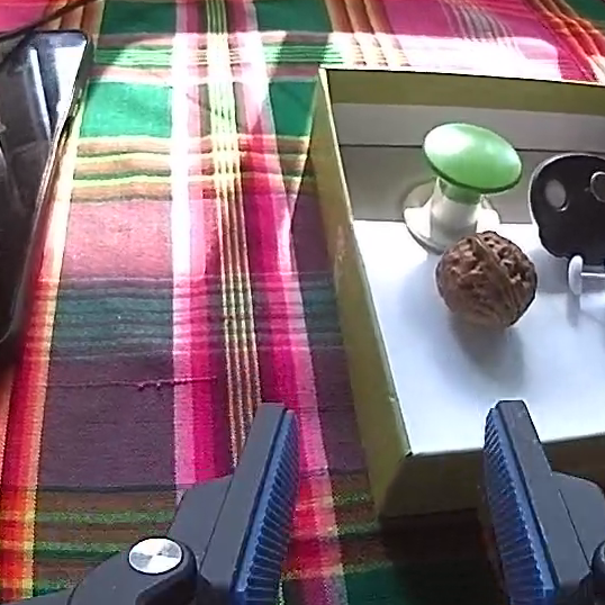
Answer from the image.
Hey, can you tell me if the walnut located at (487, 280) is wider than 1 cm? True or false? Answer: True
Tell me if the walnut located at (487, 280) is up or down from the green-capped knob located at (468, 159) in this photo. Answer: down
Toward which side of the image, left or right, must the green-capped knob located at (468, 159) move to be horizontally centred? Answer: left
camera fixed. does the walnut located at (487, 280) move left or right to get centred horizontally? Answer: left
